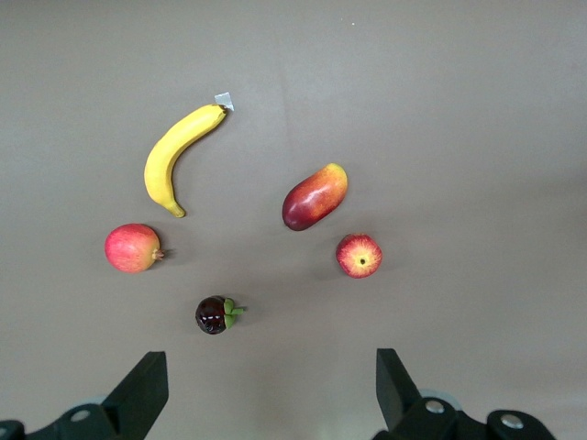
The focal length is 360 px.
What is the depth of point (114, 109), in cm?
54.9
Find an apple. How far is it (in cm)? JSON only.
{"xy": [359, 256], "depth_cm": 53.6}
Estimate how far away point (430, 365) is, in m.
0.634
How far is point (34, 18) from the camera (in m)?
0.524
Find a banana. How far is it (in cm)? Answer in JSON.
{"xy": [204, 119], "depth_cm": 52.4}
